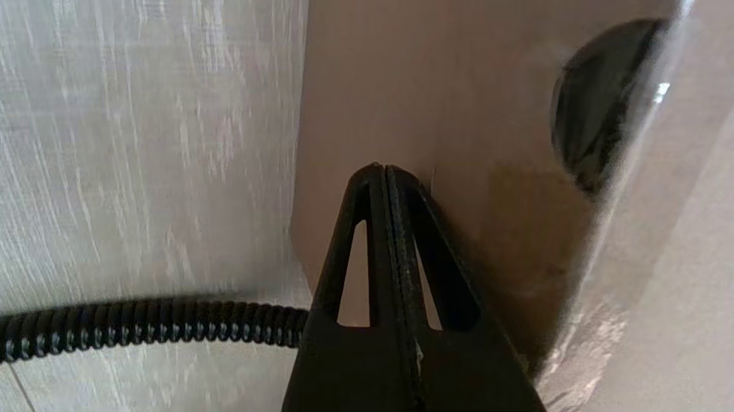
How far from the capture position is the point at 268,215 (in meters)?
0.24

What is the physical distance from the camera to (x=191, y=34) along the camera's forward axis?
0.17m

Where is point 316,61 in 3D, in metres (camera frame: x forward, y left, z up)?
(0.187, 0.020, 0.056)

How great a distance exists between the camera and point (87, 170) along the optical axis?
0.19 metres

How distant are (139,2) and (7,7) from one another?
40 millimetres

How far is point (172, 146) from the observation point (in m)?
0.20

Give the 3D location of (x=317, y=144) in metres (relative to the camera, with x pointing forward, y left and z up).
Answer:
(0.198, 0.021, 0.025)

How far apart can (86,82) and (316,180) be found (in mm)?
94

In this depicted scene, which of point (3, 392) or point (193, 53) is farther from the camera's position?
point (3, 392)

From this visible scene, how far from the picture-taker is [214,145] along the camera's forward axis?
205 mm

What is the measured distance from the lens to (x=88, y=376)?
0.870ft

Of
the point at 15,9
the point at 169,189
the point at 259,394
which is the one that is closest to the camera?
the point at 15,9

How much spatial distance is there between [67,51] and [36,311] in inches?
4.96

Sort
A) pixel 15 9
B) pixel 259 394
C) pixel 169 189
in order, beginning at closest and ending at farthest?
1. pixel 15 9
2. pixel 169 189
3. pixel 259 394

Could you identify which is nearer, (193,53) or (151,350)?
(193,53)

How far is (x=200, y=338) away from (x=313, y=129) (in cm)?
11.8

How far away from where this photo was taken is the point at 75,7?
156mm

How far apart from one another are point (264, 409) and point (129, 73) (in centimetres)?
25.9

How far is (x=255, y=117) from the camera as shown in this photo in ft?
0.67

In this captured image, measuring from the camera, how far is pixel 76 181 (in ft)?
0.62

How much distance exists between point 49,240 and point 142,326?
5.7 centimetres

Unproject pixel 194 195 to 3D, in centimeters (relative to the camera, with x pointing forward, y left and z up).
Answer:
(21.4, 7.7, 0.5)

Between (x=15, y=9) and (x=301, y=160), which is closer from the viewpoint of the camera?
(x=15, y=9)
